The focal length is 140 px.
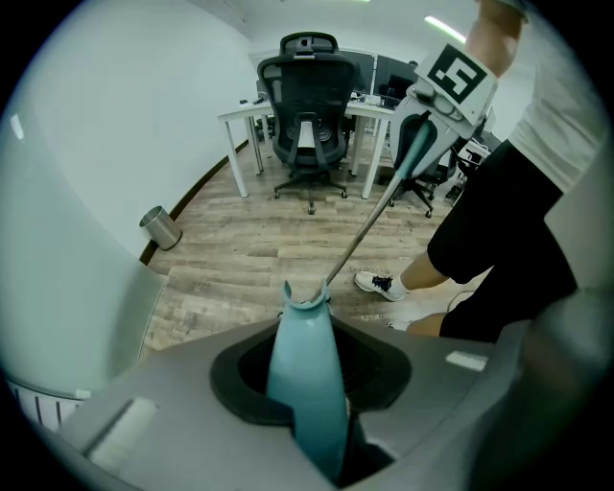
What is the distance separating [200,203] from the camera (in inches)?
50.43

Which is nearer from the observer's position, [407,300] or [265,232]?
[407,300]

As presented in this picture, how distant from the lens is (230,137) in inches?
34.12

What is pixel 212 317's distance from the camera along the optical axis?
0.655 metres

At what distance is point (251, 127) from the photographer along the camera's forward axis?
118.4 cm

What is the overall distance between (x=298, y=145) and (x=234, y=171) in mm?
632

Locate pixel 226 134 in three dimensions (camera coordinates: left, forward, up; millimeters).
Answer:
(579, 823, 818)

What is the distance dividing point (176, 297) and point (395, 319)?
1.309 metres

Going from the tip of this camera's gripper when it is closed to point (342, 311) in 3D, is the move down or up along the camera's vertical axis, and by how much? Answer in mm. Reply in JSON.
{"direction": "down", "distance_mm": 284}

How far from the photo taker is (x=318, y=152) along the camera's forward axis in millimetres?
803

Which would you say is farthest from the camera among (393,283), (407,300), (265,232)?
(265,232)

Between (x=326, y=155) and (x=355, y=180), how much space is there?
0.781m

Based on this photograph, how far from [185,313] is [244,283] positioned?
1.353ft

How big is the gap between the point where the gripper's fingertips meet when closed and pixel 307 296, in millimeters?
667

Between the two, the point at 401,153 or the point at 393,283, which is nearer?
the point at 401,153

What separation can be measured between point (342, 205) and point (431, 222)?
87.1 centimetres

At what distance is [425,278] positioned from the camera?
1.324ft

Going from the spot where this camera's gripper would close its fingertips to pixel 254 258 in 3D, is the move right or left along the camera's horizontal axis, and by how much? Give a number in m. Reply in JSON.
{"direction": "left", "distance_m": 0.334}

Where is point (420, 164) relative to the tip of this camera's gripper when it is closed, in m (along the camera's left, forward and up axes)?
(-0.162, 0.053, 0.174)

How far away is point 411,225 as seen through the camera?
1060 millimetres

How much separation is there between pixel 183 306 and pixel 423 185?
8.731 ft

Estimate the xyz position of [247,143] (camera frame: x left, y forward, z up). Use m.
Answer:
(1.210, 2.520, 2.148)

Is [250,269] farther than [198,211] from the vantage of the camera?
No

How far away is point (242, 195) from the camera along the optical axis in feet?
4.193

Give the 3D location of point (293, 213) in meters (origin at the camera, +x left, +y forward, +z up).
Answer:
(0.103, 1.137, 0.261)

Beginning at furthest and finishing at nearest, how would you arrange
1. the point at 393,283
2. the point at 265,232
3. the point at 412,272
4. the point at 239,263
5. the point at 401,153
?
the point at 265,232 > the point at 239,263 > the point at 393,283 > the point at 412,272 > the point at 401,153

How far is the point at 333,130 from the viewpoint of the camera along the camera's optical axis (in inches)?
30.07
